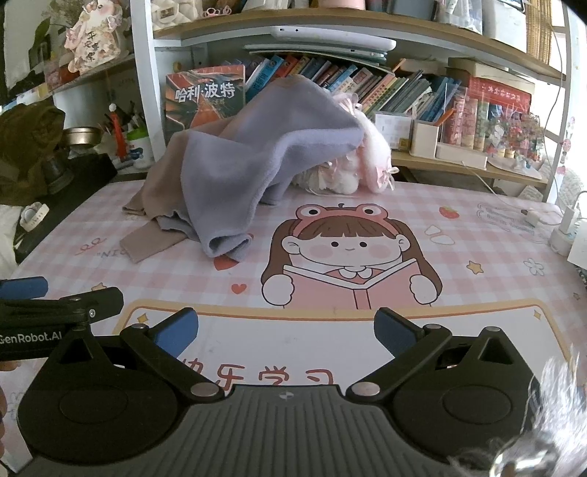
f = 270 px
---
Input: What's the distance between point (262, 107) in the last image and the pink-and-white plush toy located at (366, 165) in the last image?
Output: approx 19.9 centimetres
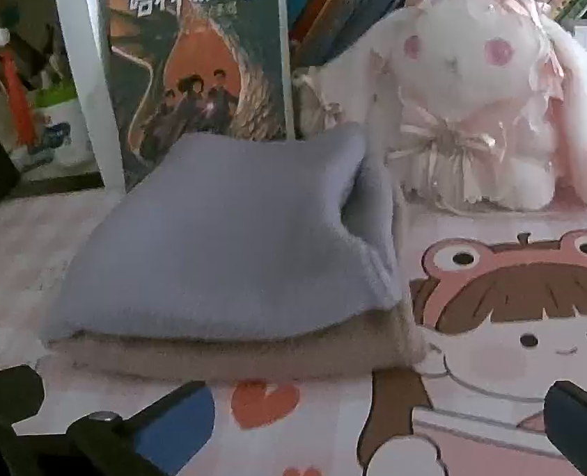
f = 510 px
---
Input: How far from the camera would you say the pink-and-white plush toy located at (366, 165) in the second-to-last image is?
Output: It's about 41.5 centimetres away.
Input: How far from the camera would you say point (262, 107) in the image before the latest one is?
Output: That's 42.2 centimetres.
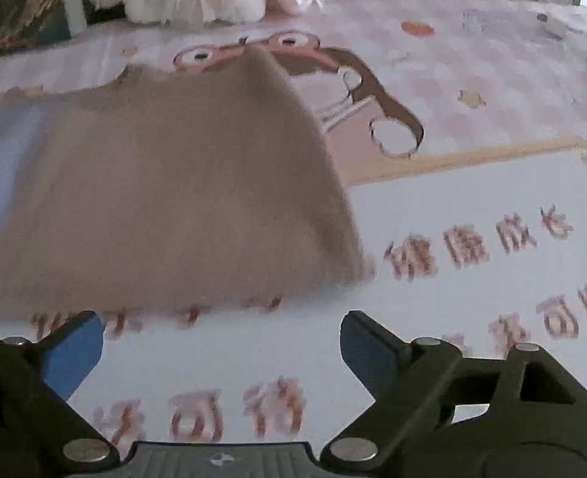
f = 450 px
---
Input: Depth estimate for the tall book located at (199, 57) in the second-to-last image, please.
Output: 42.1 centimetres, roughly.
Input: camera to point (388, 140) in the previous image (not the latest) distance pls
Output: 38.2 centimetres or so.
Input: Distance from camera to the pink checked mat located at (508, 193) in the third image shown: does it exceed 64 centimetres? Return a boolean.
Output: False
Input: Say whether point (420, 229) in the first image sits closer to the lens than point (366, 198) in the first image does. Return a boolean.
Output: True
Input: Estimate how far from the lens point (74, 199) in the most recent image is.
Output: About 26.4 centimetres.
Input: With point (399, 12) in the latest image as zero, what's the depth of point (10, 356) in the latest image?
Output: Just about -39.6 centimetres.
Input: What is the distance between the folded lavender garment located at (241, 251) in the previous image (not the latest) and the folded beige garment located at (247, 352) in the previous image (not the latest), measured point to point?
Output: Straight line: 5.2 centimetres.
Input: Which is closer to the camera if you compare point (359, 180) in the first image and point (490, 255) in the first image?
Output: It looks like point (490, 255) in the first image is nearer.
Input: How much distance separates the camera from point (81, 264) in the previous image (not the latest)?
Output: 27.0 centimetres from the camera.
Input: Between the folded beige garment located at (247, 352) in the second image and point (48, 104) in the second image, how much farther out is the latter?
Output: About 32.6 centimetres.
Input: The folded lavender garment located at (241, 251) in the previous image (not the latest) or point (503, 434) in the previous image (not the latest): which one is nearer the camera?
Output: Point (503, 434) in the previous image (not the latest) is the nearer one.
